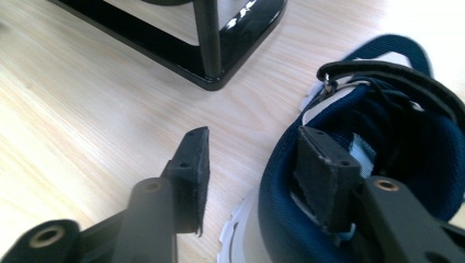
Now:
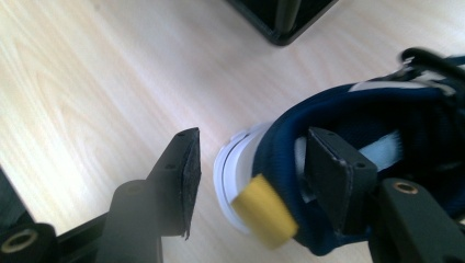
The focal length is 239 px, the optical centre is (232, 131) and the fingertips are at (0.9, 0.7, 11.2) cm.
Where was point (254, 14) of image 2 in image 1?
[184, 68]
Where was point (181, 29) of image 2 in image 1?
[118, 91]
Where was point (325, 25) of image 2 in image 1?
[251, 67]
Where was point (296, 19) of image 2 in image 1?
[222, 64]
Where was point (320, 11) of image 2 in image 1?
[243, 56]
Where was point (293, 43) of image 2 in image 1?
[226, 85]
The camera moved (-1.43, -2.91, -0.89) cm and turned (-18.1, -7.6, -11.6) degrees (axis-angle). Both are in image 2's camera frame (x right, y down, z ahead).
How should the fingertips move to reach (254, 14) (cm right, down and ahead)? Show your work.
Match in image 1: (184, 68)
Lens distortion: small
Without the rotation = (184, 68) rotated by (18.1, 7.6, 11.6) degrees = (235, -28)
Disparity in y = -28 - 14 = -42 px
Pixels from centre = -28 - 131 = -159 px
Depth = (focal length * move down - pixels from centre * move ahead) / disparity = (239 * (-2.91) - (-159) * (-0.89)) / (-42) = (-695.49 - 141.51) / (-42) = -837 / (-42) = 19.9 cm
Right of the camera = (x - centre x) * depth / focal length = (254 - 232) * 19.9 / 239 = 1.8 cm
Down from the camera = (y - centre y) * depth / focal length = (14 - 131) * 19.9 / 239 = -9.7 cm
Offset = (right, down, depth) - fingertips = (1.8, -9.7, 19.9) - (0.9, 0.7, 11.2) = (0.9, -10.4, 8.7) cm
Is that point where the fingertips would close? no
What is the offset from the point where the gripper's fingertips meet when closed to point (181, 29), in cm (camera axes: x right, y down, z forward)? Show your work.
Match in image 1: (118, 91)
Lens distortion: small
Without the rotation = (118, 91) rotated by (18.1, 7.6, 11.6) degrees = (162, -11)
Disparity in y = -11 - 29 = -40 px
Pixels from centre = -11 - 131 = -142 px
Depth = (focal length * move down - pixels from centre * move ahead) / disparity = (239 * (-2.91) - (-142) * (-0.89)) / (-40) = (-695.49 - 126.38) / (-40) = -821.87 / (-40) = 20.5 cm
Right of the camera = (x - centre x) * depth / focal length = (181 - 232) * 20.5 / 239 = -4.4 cm
Down from the camera = (y - centre y) * depth / focal length = (29 - 131) * 20.5 / 239 = -8.7 cm
Offset = (right, down, depth) - fingertips = (-4.4, -8.7, 20.5) - (0.9, 0.7, 11.2) = (-5.3, -9.4, 9.3) cm
Is that point where the fingertips would close? no
